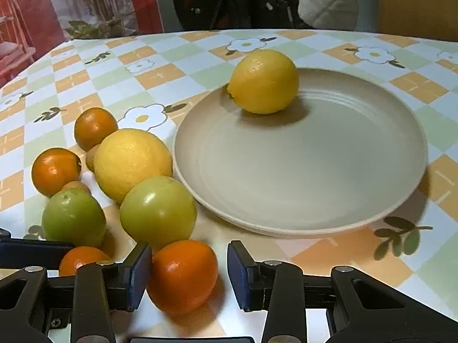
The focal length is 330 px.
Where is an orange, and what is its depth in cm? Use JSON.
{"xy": [186, 267], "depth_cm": 15.5}
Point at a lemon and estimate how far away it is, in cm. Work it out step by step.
Location: (263, 85)
Edges: (241, 59), (287, 105)
Size in the image = sqrt((287 - 241)**2 + (105 - 59)**2) = 65 px
Real size ~ 5.5 cm
Distance = focal length * real size / size in the image = 330 * 5.5 / 65 = 27.9 cm
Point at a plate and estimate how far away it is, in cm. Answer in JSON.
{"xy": [324, 165], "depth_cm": 22.7}
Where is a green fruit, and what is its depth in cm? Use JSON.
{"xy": [72, 216], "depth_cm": 19.6}
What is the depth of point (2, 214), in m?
0.272
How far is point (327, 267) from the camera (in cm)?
17.3
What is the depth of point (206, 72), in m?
0.387
